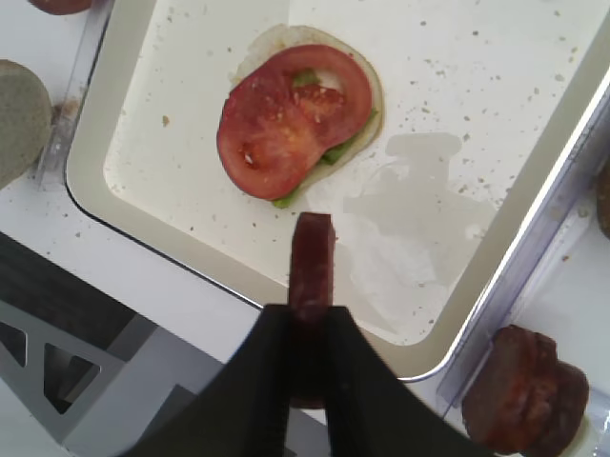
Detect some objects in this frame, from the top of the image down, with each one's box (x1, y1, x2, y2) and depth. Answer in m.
- white rectangular tray: [67, 0, 608, 379]; 0.264 m
- clear plastic container: [36, 0, 113, 190]; 0.293 m
- round bread slice: [232, 25, 384, 192]; 0.260 m
- red tomato slice: [217, 45, 373, 200]; 0.249 m
- round bread slice: [0, 60, 52, 189]; 0.285 m
- green lettuce leaf: [293, 69, 320, 88]; 0.252 m
- clear plastic container: [437, 72, 610, 456]; 0.254 m
- green lettuce leaf: [272, 109, 377, 209]; 0.251 m
- dark brown meat piece: [288, 212, 336, 408]; 0.111 m
- dark brown meat piece: [462, 326, 558, 454]; 0.205 m
- dark brown meat piece: [523, 362, 589, 457]; 0.204 m

